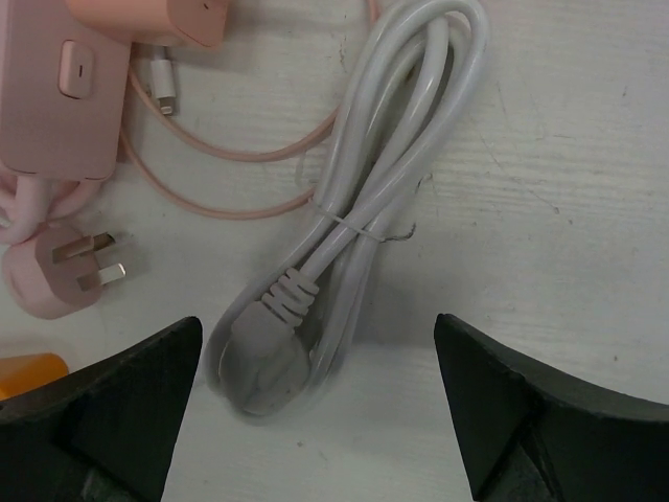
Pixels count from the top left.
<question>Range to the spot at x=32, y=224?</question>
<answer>6.0 in</answer>
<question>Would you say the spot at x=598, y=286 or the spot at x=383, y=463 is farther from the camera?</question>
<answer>the spot at x=383, y=463</answer>
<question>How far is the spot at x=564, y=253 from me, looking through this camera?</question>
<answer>6.3 in</answer>
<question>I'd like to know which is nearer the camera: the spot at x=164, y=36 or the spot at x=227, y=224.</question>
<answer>the spot at x=164, y=36</answer>
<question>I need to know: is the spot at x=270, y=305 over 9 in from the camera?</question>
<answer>nope</answer>
